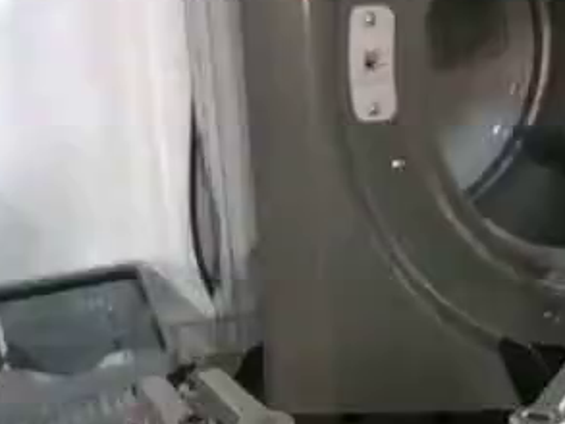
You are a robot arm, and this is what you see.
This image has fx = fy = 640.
camera-to-spot at pixel [182, 108] distance - 113.5 cm.
the spot at pixel [427, 241] camera range - 49.9 cm.
farther item, the spot at pixel [253, 126] vs the spot at pixel [47, 162] - The spot at pixel [47, 162].
the spot at pixel [278, 195] camera range - 47.8 cm.
the spot at pixel [199, 353] depth estimate - 124.7 cm.
